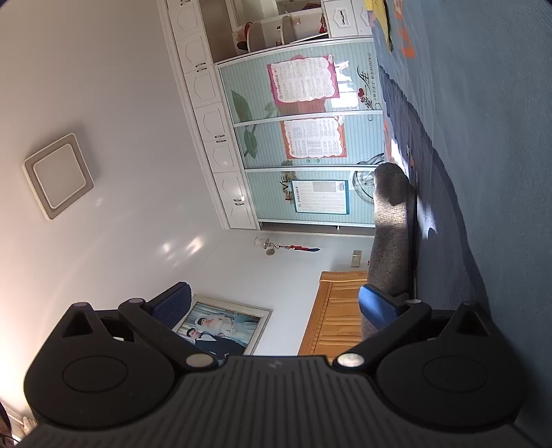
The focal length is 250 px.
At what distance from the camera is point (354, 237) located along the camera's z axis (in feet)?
9.682

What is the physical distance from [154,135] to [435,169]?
8.884 ft

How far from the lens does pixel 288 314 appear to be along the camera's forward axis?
225.8cm

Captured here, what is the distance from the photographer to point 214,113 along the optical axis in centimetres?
265.9

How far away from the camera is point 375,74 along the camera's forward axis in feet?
6.242

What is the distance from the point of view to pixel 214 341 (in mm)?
2135

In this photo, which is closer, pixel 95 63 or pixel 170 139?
pixel 95 63

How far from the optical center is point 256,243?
3.199 meters

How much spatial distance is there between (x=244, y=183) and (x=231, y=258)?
92.3cm

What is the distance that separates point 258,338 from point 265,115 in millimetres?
2177

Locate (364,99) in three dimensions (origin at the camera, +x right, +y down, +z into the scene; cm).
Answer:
(79.9, -115.6, 209.3)

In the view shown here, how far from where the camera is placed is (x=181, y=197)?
109.69 inches

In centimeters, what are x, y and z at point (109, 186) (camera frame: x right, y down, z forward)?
(-146.5, -33.1, 189.2)

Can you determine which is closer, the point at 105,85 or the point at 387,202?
the point at 387,202

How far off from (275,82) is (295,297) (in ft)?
6.918

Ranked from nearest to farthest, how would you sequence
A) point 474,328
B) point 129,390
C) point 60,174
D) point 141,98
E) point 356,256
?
point 129,390 < point 474,328 < point 60,174 < point 141,98 < point 356,256

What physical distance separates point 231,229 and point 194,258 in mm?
745

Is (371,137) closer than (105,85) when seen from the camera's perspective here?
No

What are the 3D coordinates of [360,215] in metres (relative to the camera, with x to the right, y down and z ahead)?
(0.939, -0.109, 2.821)

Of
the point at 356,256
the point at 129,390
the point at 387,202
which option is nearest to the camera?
the point at 129,390

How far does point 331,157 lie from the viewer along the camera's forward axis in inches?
101.49

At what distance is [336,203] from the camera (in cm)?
285.5

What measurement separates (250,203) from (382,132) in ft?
5.879
